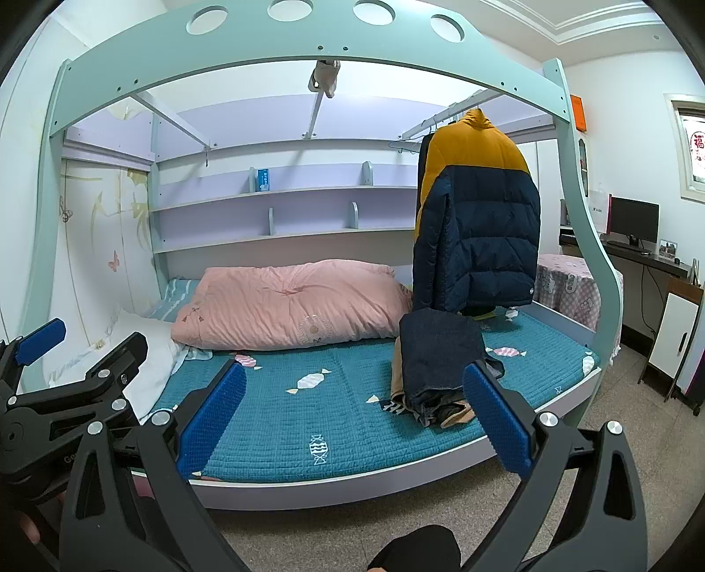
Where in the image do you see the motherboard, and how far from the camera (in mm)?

I don't see the motherboard anywhere in the frame.

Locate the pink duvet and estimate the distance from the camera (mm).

(x=291, y=303), 1024 millimetres

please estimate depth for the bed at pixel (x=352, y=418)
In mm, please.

Around 665 millimetres.

